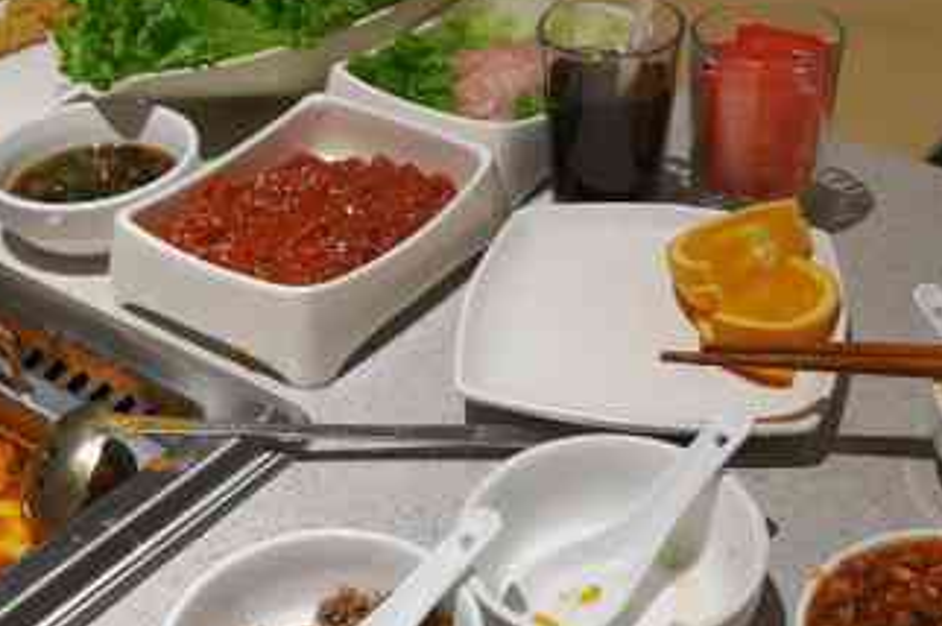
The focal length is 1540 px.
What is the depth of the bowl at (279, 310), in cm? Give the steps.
Opposite edges: (181, 333), (480, 144)
Real size ≈ 17.6 cm
Size in pixels = √((480 - 181)² + (333 - 144)²) = 354 px
Depth = focal length × real size / size in pixels = 1540 × 17.6 / 354 = 76.6 cm
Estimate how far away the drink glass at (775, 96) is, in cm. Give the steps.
Opposite edges: (762, 15), (762, 202)
Real size ≈ 10.3 cm
Size in pixels = 202 - 15 = 187 px
Depth = focal length × real size / size in pixels = 1540 × 10.3 / 187 = 84.8 cm
